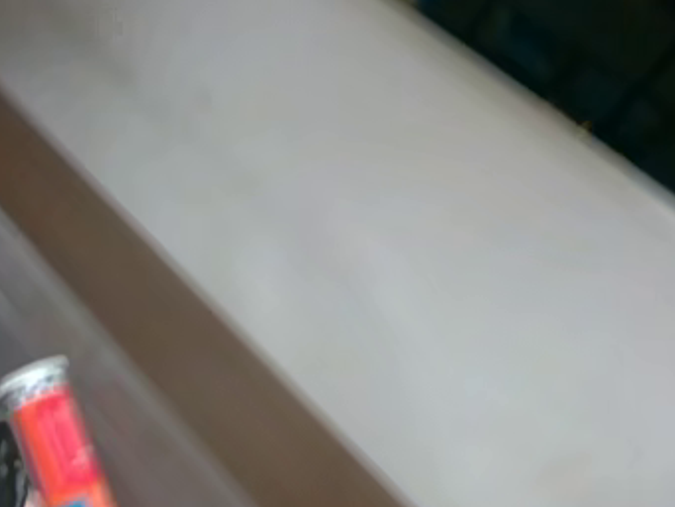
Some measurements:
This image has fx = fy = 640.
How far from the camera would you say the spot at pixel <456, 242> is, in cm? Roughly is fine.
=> Its depth is about 65 centimeters.
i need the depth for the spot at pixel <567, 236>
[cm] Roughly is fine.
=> The depth is 62 centimeters.
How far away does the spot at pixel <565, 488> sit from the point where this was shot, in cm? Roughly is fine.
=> Close to 61 centimeters.
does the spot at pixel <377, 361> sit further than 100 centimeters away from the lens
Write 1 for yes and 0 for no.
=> 0
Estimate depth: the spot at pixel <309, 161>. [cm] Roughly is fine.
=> The spot at pixel <309, 161> sits about 70 centimeters away.
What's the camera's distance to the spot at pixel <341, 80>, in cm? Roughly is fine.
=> About 69 centimeters from the camera.
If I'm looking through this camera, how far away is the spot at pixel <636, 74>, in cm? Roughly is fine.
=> Approximately 74 centimeters.
